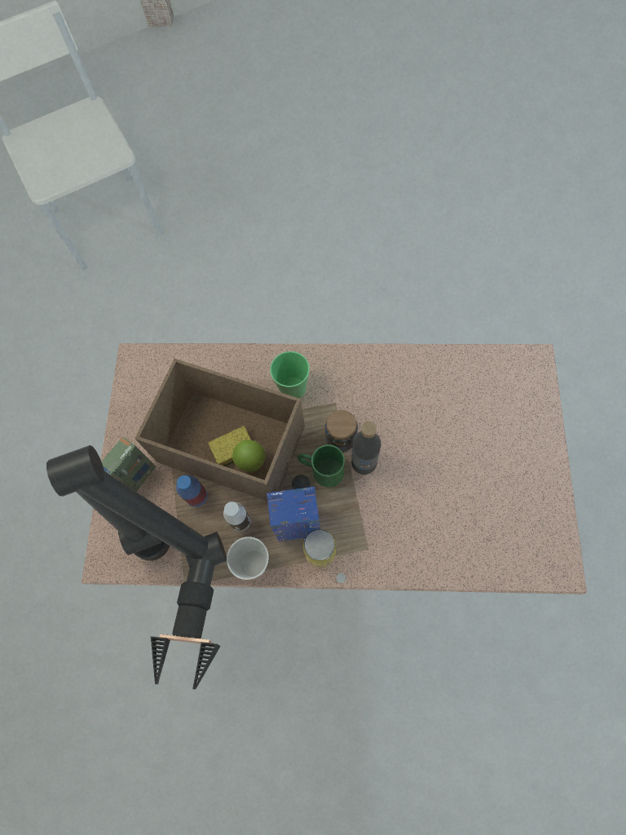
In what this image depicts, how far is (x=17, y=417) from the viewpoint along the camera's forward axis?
2501mm

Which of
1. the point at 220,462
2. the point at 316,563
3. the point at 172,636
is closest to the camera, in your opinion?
the point at 172,636

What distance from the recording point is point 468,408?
144.5 cm

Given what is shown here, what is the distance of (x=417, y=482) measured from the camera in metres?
1.38

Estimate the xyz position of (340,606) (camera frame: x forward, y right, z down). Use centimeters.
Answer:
(218.0, 9.9, 68.5)

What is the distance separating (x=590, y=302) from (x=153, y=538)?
7.125ft

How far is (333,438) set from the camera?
134.6 cm

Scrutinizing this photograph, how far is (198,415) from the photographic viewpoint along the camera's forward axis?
1.46 metres

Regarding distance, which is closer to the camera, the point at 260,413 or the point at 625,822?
the point at 260,413

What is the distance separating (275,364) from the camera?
1.41 metres

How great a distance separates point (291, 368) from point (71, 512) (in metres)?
1.35

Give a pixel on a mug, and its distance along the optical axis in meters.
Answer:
[326,465], 1.403 meters

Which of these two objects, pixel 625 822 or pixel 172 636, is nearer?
pixel 172 636

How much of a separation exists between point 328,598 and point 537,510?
1.05 m

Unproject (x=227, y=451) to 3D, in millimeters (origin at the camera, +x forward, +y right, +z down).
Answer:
(1392, -199, 78)

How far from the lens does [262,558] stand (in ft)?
4.36

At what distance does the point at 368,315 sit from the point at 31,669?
1.89 metres

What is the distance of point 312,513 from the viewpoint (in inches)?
46.82
